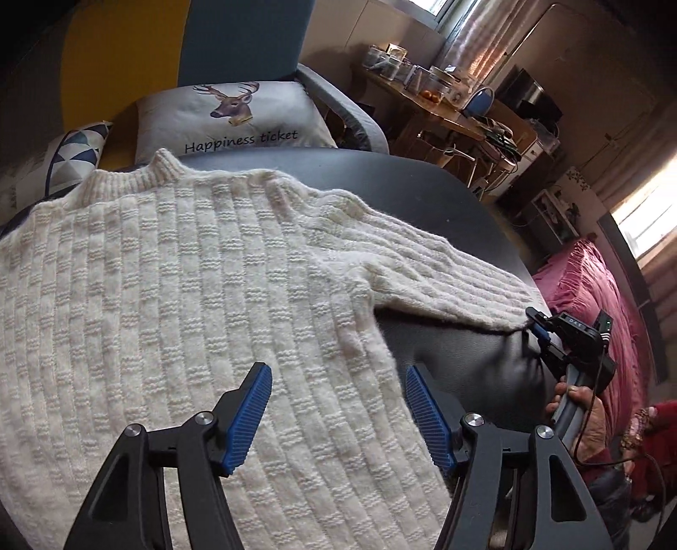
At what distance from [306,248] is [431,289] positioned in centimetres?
14.5

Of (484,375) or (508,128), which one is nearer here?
(484,375)

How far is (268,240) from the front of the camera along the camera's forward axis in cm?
22.4

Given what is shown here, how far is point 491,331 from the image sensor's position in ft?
0.969

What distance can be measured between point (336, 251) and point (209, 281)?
0.410 feet

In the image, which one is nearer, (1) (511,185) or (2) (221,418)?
(2) (221,418)

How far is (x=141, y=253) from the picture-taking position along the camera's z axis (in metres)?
0.167

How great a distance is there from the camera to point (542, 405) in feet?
0.895

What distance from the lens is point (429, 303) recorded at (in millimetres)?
264

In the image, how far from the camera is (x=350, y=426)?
16.8 cm

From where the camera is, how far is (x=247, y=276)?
0.650ft

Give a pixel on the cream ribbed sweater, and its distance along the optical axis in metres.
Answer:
(178, 271), 0.175 metres

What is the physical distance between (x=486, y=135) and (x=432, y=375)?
1458mm

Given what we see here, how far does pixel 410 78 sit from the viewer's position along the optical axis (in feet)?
2.500

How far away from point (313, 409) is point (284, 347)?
50mm

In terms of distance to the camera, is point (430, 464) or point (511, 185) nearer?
point (430, 464)

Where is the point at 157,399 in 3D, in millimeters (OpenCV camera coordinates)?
(-119, 69, 130)

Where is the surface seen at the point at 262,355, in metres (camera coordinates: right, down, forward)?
(-0.053, 0.043, 0.174)
